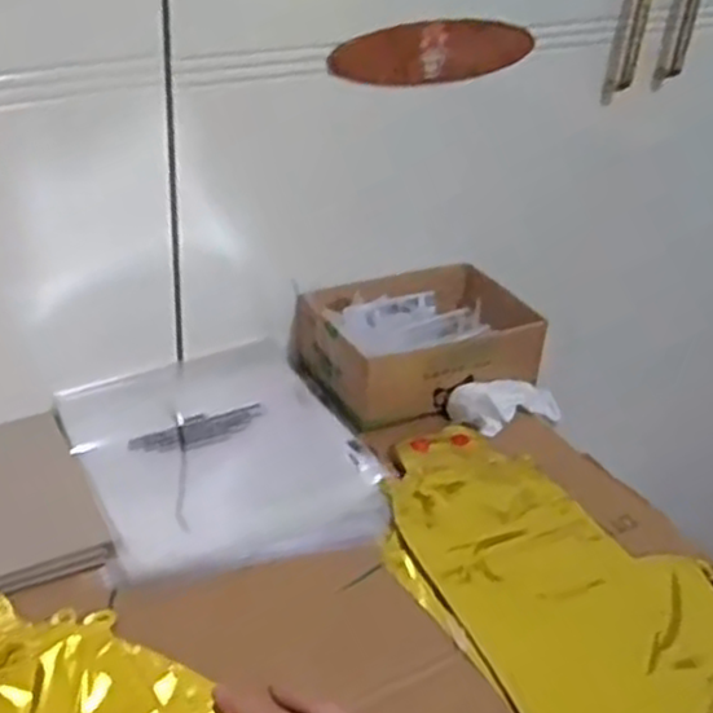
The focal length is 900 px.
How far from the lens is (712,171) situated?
1263 millimetres

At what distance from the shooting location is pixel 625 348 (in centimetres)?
160.7

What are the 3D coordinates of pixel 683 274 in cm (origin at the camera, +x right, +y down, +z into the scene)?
(50.0, -12.6, 142.6)

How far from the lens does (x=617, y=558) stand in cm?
64.2

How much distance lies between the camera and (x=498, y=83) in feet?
4.63

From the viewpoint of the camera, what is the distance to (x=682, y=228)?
53.98 inches

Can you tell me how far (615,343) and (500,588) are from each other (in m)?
1.06

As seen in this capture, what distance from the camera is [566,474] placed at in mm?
739

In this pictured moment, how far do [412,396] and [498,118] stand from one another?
807 millimetres

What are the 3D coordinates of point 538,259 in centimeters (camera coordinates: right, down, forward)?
(30.9, -16.6, 156.5)

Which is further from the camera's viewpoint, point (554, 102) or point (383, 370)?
point (554, 102)

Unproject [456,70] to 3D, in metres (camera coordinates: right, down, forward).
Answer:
(0.083, -0.240, 0.765)

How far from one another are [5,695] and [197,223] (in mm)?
391

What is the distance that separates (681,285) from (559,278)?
0.20m

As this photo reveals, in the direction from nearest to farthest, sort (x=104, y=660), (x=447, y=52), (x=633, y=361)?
(x=104, y=660) < (x=447, y=52) < (x=633, y=361)

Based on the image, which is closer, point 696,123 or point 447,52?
point 447,52

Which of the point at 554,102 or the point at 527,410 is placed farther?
the point at 554,102

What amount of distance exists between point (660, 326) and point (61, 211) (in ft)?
3.67

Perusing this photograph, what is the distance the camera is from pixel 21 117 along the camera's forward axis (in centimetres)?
63.4

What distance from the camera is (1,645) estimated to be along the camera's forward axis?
0.55m

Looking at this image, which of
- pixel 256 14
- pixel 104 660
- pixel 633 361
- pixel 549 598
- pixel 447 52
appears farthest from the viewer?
pixel 633 361

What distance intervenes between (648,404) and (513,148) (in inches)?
20.81

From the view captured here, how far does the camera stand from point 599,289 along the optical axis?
60.97 inches
